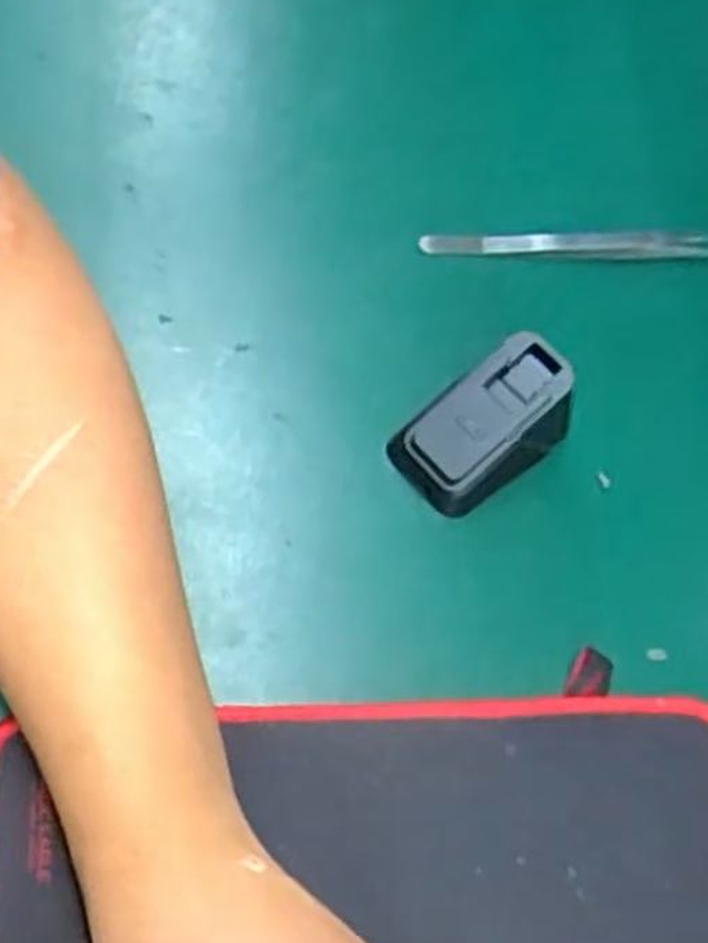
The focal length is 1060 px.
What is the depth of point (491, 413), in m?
0.386
